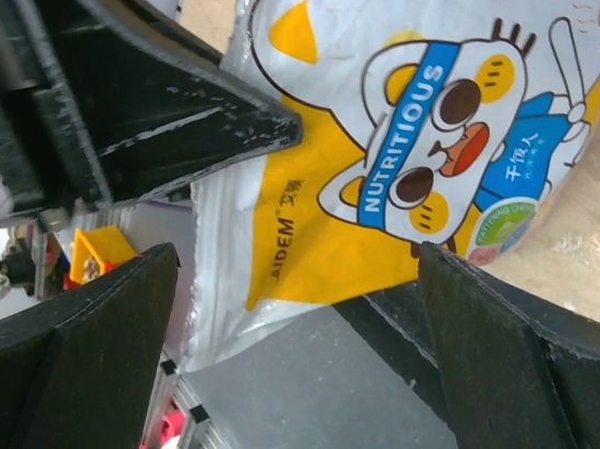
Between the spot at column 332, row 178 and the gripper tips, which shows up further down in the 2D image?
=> The gripper tips.
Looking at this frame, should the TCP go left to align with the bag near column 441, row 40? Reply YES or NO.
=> NO.
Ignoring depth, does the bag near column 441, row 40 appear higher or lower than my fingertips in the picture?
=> Higher.
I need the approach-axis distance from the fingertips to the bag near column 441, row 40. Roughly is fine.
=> 4 in.
